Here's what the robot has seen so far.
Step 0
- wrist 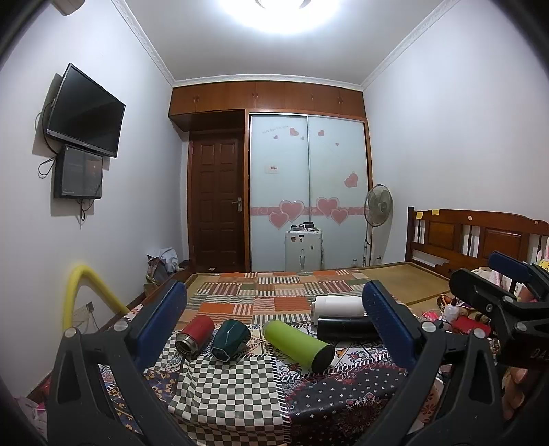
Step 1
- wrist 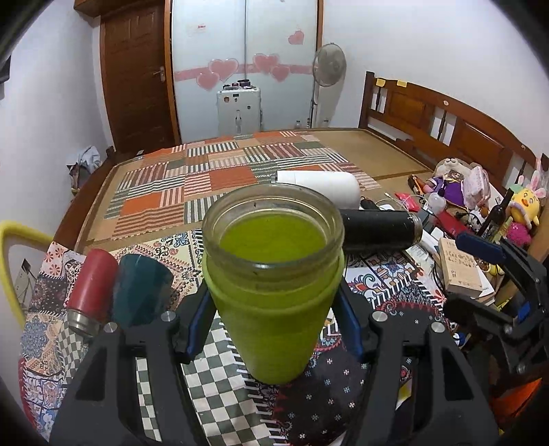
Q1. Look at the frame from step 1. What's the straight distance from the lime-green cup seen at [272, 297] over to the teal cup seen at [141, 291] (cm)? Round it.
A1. The distance is about 18 centimetres.

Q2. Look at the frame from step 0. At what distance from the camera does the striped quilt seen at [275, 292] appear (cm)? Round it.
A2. The depth is 123 centimetres.

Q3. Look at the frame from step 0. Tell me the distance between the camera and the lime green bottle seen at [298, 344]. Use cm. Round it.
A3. The camera is 36 centimetres from the lime green bottle seen at [298, 344].

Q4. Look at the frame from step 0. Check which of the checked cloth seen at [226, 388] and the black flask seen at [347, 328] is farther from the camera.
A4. I'd go with the black flask.

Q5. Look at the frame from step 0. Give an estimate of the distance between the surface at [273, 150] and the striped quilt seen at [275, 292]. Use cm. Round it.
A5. Looks like 168 centimetres.

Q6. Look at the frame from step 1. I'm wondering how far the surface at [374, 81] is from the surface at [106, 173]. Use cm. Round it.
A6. ~194 centimetres

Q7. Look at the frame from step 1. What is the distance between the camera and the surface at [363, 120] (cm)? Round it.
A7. Maybe 151 centimetres.

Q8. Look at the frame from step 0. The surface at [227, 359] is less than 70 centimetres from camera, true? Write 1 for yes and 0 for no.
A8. 1

